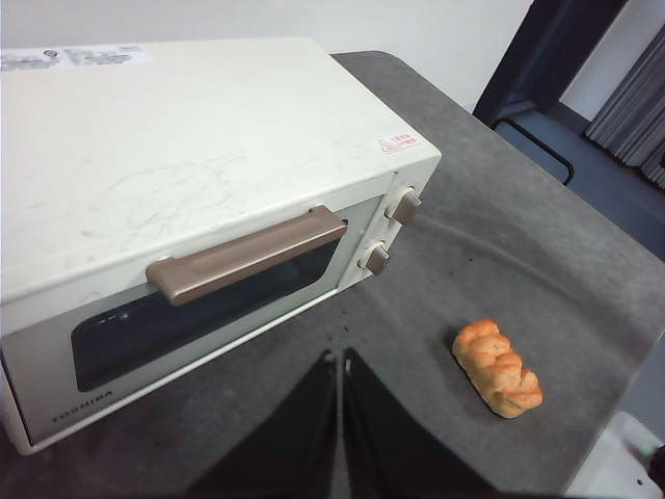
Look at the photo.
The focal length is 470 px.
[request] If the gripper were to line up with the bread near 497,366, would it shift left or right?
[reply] right
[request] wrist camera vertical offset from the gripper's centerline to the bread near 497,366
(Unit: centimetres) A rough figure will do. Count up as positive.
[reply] -22
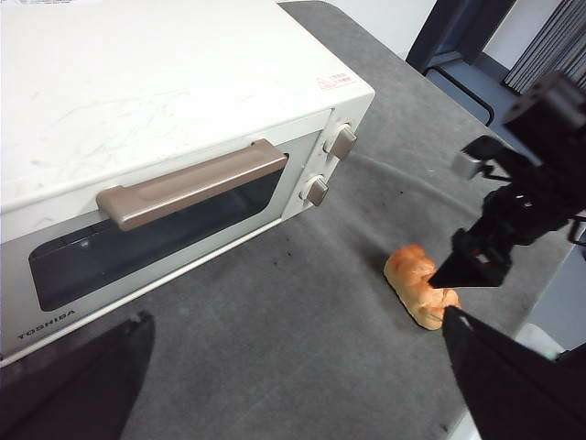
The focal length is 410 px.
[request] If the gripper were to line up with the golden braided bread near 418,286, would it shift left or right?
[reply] right
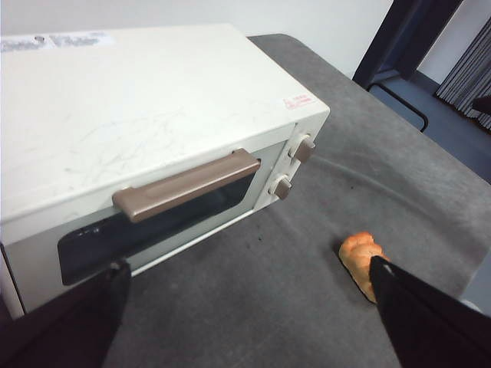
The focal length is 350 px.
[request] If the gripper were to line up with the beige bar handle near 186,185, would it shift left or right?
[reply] left
